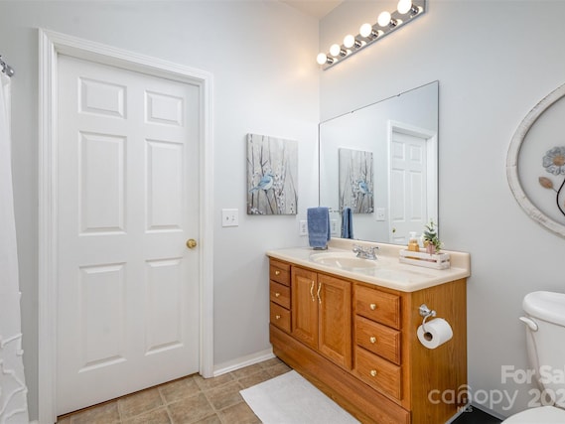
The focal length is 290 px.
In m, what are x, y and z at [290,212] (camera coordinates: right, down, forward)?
(0.06, 0.00, 2.27)

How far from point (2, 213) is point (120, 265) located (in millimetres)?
749

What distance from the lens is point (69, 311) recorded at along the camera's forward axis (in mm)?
1624

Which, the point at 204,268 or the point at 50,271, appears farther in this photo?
the point at 204,268

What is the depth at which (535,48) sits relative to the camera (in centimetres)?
131

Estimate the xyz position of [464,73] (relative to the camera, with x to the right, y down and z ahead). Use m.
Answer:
(0.97, -0.74, 1.56)

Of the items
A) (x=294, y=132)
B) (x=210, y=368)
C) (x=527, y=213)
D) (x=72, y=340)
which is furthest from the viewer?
(x=294, y=132)

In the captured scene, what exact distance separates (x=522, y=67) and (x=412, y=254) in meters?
1.03

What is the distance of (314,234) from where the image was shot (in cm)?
222

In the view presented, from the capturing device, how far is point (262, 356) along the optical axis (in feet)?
7.13

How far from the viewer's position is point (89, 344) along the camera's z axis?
1678 mm

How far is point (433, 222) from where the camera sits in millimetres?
1683

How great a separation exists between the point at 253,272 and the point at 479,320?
138cm

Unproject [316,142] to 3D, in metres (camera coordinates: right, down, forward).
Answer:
(0.29, -0.59, 2.48)

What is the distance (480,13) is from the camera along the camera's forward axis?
149 centimetres

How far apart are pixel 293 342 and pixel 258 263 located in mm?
581

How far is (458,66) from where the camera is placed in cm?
158

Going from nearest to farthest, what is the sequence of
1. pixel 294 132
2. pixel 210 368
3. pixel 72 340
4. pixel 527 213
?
1. pixel 527 213
2. pixel 72 340
3. pixel 210 368
4. pixel 294 132

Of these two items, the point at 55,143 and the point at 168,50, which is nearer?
the point at 55,143

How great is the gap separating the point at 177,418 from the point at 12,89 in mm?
1847

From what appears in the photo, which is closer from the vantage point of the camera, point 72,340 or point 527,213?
point 527,213

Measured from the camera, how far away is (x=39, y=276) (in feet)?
4.90

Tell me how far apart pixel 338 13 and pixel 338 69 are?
426mm
